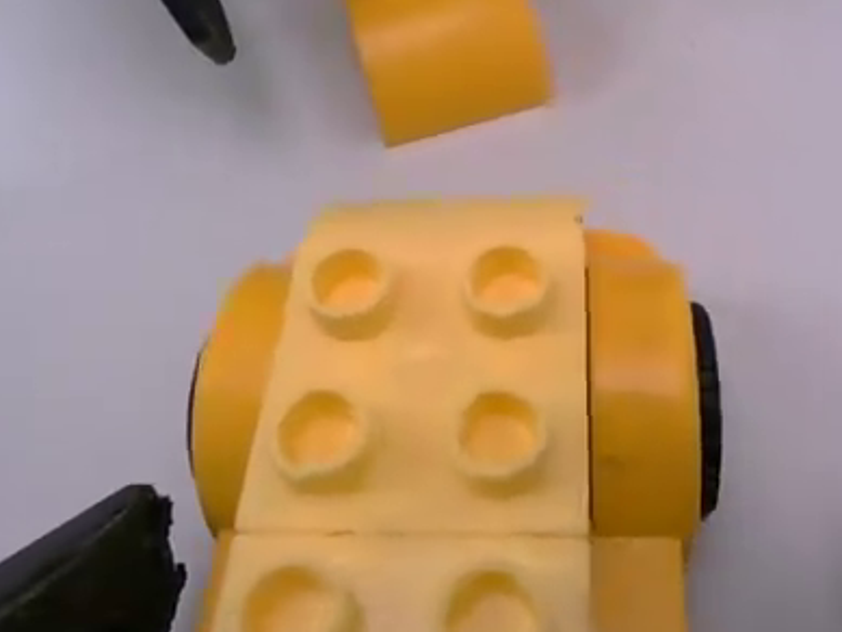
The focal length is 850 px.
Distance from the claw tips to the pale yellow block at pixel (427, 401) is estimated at 2.4 cm.
